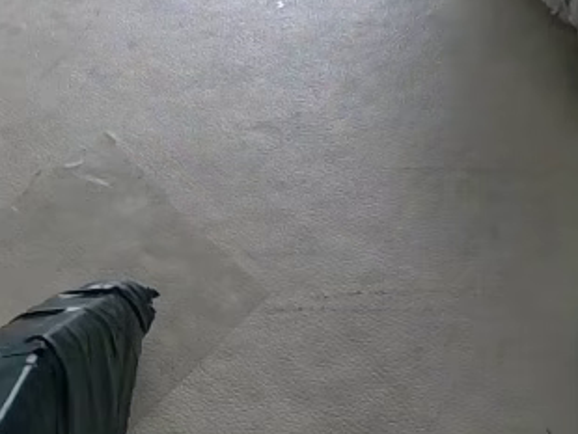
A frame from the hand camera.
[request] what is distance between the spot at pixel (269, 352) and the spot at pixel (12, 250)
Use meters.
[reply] My estimate is 0.045 m.
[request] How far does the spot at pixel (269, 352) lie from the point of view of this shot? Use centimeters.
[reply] It's roughly 10.2 cm from the lens.
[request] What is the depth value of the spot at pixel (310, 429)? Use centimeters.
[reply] I'd estimate 9.5 cm.
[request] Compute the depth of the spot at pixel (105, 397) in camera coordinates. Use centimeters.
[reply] 7.8 cm.
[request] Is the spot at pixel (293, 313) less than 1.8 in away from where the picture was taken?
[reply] no
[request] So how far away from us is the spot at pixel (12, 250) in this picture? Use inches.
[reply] Roughly 4.6 in from the viewpoint.
